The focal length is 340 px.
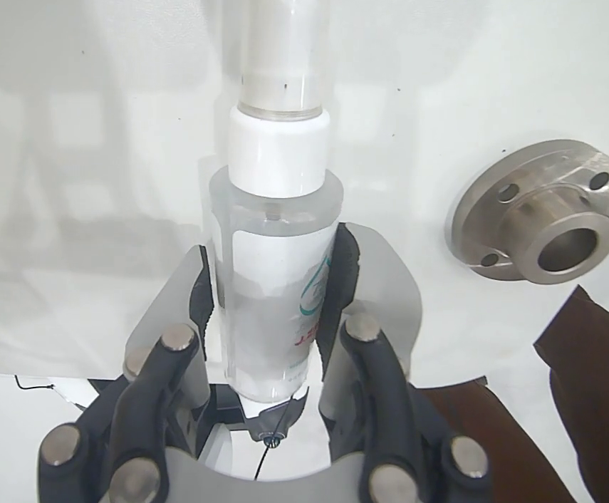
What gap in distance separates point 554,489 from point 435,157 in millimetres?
483

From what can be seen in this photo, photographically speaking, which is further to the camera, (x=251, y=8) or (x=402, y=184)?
(x=402, y=184)

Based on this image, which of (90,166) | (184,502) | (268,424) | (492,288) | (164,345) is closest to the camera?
(184,502)

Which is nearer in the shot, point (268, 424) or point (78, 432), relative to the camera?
point (78, 432)

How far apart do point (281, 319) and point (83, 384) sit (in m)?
0.756

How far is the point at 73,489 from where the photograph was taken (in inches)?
2.26

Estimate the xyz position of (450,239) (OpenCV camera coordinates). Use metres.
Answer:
(0.056, -0.005, 0.139)

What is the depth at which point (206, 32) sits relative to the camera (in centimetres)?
9.0

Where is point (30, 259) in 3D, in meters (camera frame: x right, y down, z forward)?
(-0.123, 0.004, 0.138)

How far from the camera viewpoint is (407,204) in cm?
12.8

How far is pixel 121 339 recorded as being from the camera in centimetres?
17.6

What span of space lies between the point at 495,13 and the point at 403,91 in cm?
2.9

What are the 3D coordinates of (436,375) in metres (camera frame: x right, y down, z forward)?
(0.075, 0.072, 0.201)

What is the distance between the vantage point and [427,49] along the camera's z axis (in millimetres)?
96

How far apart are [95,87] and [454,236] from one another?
0.437ft

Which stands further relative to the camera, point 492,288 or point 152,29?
point 492,288

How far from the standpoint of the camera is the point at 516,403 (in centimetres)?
138.1

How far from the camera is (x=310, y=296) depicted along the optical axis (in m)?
0.106

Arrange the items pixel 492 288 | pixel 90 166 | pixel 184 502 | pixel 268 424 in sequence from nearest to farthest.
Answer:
1. pixel 184 502
2. pixel 90 166
3. pixel 492 288
4. pixel 268 424

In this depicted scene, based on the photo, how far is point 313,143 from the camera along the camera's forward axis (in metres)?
0.081

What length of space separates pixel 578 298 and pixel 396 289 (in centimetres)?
61.3

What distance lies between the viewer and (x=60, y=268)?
142 mm

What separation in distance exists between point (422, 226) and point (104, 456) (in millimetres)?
122
